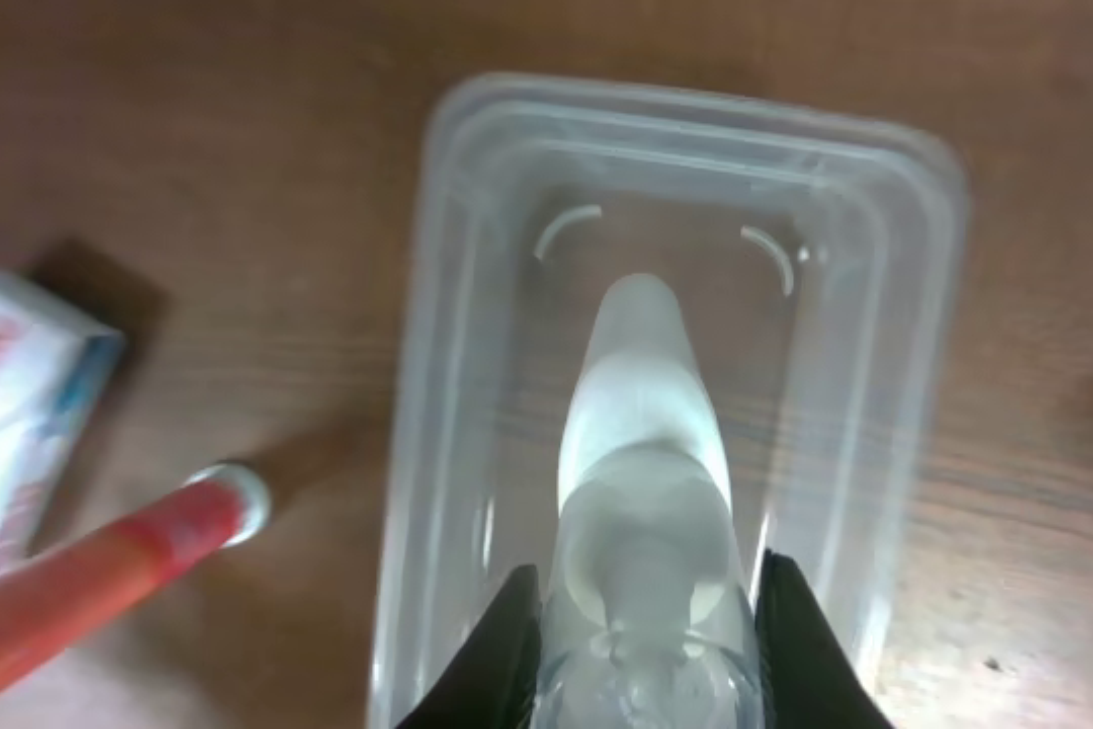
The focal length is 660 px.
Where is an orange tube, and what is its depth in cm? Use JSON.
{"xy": [51, 600], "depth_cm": 18.7}
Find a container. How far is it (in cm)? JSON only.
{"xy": [784, 205], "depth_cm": 25.8}
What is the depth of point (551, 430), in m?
0.272
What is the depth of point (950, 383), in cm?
26.4
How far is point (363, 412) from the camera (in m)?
0.275
